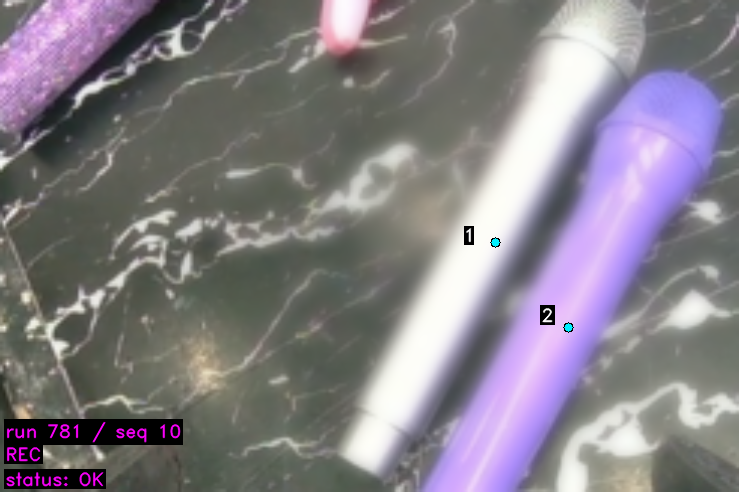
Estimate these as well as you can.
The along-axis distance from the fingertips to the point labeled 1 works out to 17 cm.
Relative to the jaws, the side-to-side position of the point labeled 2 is 6 cm to the right.
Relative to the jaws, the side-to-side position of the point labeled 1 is 3 cm to the right.
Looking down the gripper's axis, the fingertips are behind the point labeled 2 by 13 cm.
